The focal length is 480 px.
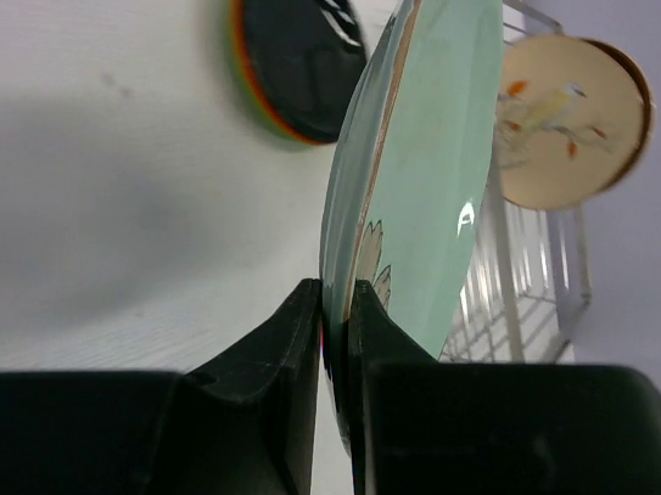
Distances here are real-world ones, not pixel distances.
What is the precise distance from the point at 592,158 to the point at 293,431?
1.876 ft

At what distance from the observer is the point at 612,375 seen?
3.3 centimetres

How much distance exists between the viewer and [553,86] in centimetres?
54.0

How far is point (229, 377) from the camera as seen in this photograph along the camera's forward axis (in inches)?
2.94

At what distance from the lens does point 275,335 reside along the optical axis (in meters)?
0.098

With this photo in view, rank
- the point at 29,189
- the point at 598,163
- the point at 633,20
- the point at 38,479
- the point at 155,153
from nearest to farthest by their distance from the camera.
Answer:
the point at 38,479 < the point at 29,189 < the point at 155,153 < the point at 598,163 < the point at 633,20

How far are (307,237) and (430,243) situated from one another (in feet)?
0.593

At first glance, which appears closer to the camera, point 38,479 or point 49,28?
point 38,479

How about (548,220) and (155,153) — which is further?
(548,220)

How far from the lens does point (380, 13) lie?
0.474 meters

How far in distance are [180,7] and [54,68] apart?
0.095 m

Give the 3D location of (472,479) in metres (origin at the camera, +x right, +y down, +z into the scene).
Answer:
(0.009, 0.015, 0.030)

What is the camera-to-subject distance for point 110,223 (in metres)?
0.271

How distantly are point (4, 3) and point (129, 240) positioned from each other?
0.130 metres

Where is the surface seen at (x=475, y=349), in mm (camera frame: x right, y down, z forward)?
(188, 133, 611)

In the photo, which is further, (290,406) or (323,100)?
(323,100)

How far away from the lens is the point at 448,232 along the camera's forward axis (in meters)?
0.235

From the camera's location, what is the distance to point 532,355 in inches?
31.34

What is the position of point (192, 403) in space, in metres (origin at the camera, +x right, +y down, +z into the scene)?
(-0.012, 0.013, 0.042)

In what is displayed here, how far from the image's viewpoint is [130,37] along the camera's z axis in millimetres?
281

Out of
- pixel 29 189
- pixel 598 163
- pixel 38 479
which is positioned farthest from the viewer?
pixel 598 163

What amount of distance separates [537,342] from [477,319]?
10.52 inches

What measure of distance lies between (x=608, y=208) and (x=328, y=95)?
28.20 inches
